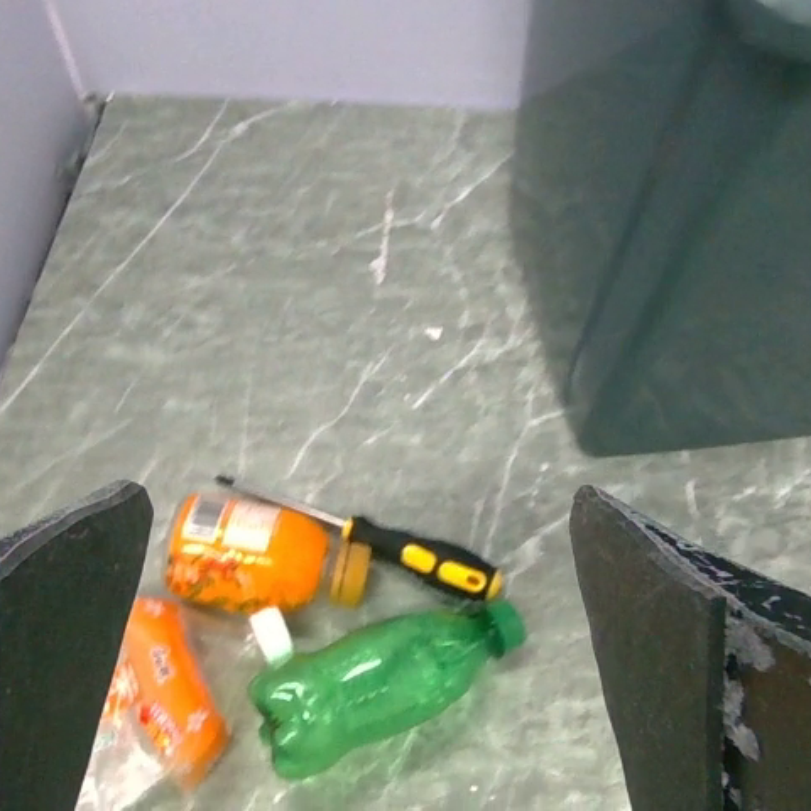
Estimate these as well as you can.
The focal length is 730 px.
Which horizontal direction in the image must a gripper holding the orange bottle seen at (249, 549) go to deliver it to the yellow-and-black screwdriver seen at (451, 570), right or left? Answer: Right.
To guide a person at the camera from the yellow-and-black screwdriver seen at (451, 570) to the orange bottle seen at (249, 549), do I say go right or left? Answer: Left.
